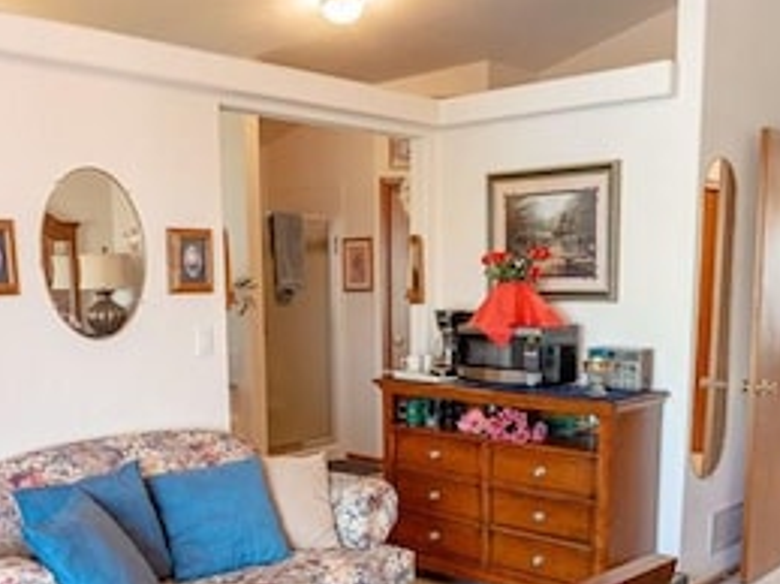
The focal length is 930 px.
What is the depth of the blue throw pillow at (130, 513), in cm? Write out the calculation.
Edge pixels: (86, 477), (172, 576)
True size ≈ 41.0 cm
Size in the image = √((172 − 86)² + (576 − 477)²) = 131 px
Depth = focal length × true size ÷ size in the image = 930 × 41.0 ÷ 131 = 291.1 cm
